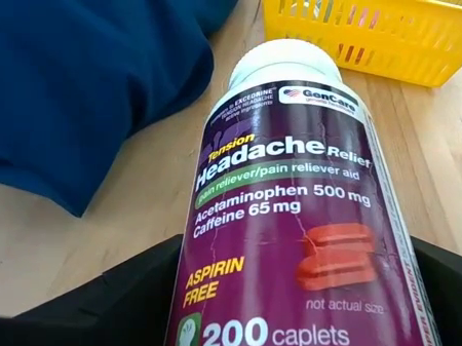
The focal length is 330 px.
Which side of the yellow basket @ (407, 40) are the gripper jaws on in the image, right or left?
left
In comparison with the purple label @ (299, 297), is the dark teal cloth @ (60, 72) positioned left or right in the photo?
left
So to get the purple label @ (299, 297) to the yellow basket @ (407, 40), are we moving it closer to the camera or farther from the camera?
farther
Which direction on screen, down or up, brings the purple label @ (299, 297) to the yellow basket @ (407, 40)?
up
The purple label @ (299, 297) stays where it is. Does the dark teal cloth @ (60, 72) need to move up or down in the image to get there?
down
gripper goes 0.04 meters forward, fingertips past the dark teal cloth @ (60, 72)? (yes/no)
yes
